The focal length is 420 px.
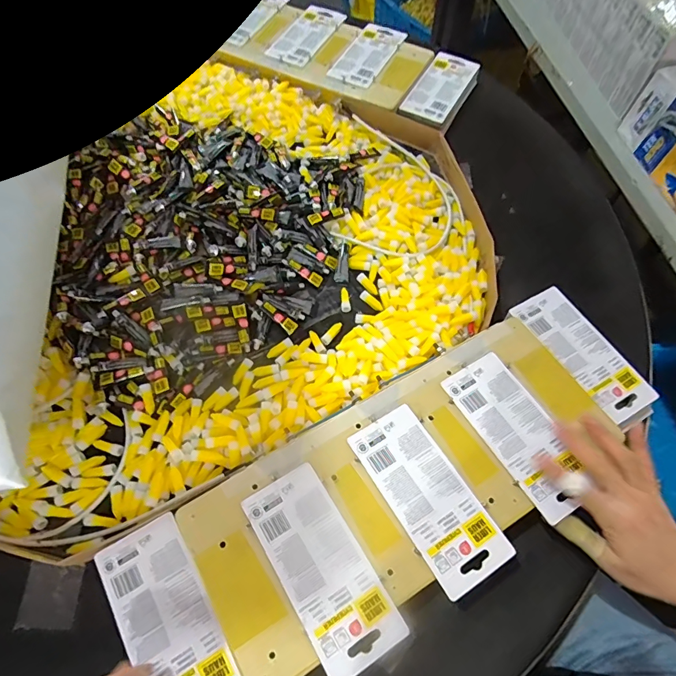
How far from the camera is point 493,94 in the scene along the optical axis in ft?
2.16

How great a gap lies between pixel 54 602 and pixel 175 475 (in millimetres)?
137

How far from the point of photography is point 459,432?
395mm

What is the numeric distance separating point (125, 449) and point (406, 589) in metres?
0.29

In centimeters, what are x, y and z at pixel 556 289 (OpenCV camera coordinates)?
(25.1, -5.4, 49.2)

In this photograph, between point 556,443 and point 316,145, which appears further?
point 316,145

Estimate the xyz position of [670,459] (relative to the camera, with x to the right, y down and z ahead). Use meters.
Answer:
(0.569, 0.210, 0.711)

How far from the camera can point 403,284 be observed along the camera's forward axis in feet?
1.68

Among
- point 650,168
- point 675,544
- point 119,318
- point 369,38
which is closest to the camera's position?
point 675,544

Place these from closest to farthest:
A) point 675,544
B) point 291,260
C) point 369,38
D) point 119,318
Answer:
point 675,544 < point 119,318 < point 291,260 < point 369,38

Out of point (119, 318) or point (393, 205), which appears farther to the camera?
point (393, 205)

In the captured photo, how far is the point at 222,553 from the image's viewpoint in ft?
1.11

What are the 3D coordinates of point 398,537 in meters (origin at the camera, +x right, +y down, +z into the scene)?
(0.051, 0.169, 0.347)

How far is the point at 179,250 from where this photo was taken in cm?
51.0

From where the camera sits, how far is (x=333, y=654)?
1.002 feet

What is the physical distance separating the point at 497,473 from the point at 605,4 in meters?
0.70

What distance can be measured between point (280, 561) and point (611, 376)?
0.38 metres

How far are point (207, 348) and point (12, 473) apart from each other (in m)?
0.21

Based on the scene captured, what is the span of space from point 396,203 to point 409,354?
0.22m

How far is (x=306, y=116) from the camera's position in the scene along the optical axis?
648mm

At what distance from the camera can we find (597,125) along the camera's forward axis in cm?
65.7

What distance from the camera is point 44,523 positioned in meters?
0.37

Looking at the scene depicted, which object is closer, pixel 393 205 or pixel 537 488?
pixel 537 488
